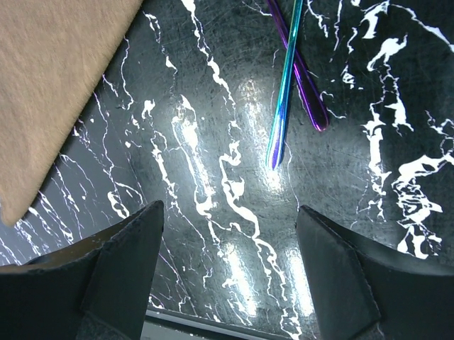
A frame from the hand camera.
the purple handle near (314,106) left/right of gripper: right
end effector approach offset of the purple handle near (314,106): 7.5 cm
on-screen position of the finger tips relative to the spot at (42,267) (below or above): above
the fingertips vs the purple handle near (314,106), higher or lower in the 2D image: lower
